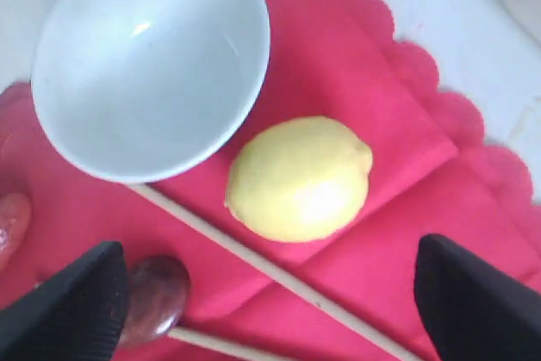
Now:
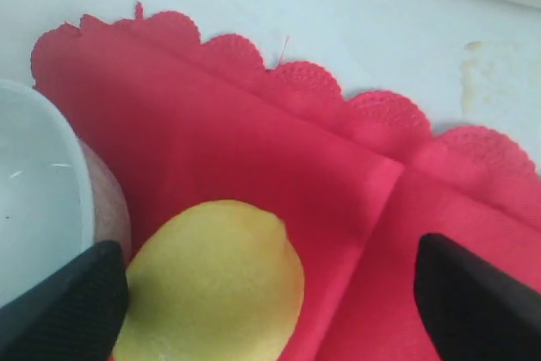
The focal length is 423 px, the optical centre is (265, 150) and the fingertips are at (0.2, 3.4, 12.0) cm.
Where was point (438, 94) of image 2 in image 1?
[500, 119]
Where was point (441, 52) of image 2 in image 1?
[516, 93]
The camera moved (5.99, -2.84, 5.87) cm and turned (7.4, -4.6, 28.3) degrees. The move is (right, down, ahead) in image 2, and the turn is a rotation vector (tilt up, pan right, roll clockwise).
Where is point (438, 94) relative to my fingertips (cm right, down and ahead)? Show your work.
Same point in image 1: (500, 119)
Lens distortion: small
Corrected for the turn = (500, 119) rotated by (-7.4, 4.6, -28.3) degrees = (509, 52)
Disparity in x = 509 - 438 = 71 px
Pixels from centre = 509 - 265 = 244 px
Depth = (focal length · move right - pixels from centre · move ahead) / disparity = (423 · 5.99 - 244 · 5.87) / 71 = (2533.77 - 1432.28) / 71 = 1101.49 / 71 = 15.5 cm
Right of the camera = (x - centre x) · depth / focal length = (438 - 265) · 15.5 / 423 = 6.3 cm
Down from the camera = (y - centre y) · depth / focal length = (94 - 150) · 15.5 / 423 = -2.1 cm
From the fingertips = (right, down, depth) - fingertips = (6.3, -2.1, 15.5) - (0.2, 3.4, 12.0) = (6.1, -5.5, 3.5) cm
Would the fingertips close on that exact spot? no
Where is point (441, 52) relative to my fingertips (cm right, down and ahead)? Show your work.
Same point in image 1: (516, 93)
Lens distortion: small
Corrected for the turn = (516, 93) rotated by (-7.4, 4.6, -28.3) degrees = (509, 22)
Disparity in x = 509 - 441 = 68 px
Pixels from centre = 509 - 265 = 244 px
Depth = (focal length · move right - pixels from centre · move ahead) / disparity = (423 · 5.99 - 244 · 5.87) / 68 = (2533.77 - 1432.28) / 68 = 1101.49 / 68 = 16.2 cm
Right of the camera = (x - centre x) · depth / focal length = (441 - 265) · 16.2 / 423 = 6.7 cm
Down from the camera = (y - centre y) · depth / focal length = (52 - 150) · 16.2 / 423 = -3.8 cm
From the fingertips = (right, down, depth) - fingertips = (6.7, -3.8, 16.2) - (0.2, 3.4, 12.0) = (6.5, -7.2, 4.2) cm
Would the fingertips close on that exact spot? no
